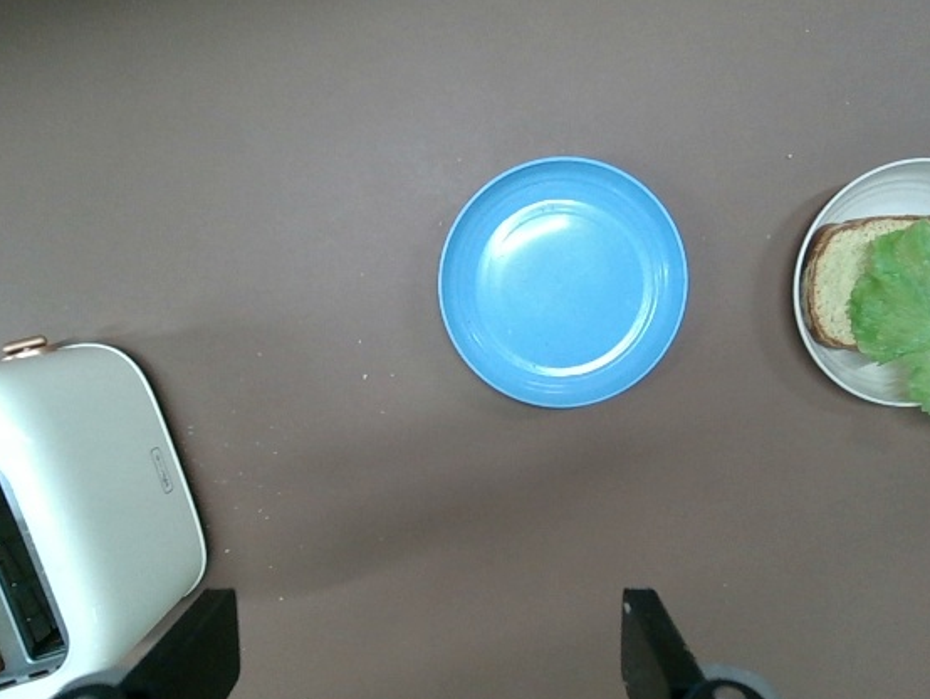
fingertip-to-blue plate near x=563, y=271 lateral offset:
8.2 centimetres right.
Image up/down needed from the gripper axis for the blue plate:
Up.
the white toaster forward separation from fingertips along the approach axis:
23.6 centimetres.
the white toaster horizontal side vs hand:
Left.
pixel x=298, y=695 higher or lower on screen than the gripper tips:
Lower.
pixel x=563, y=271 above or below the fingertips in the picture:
Above.
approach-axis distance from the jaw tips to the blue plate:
37.7 centimetres.
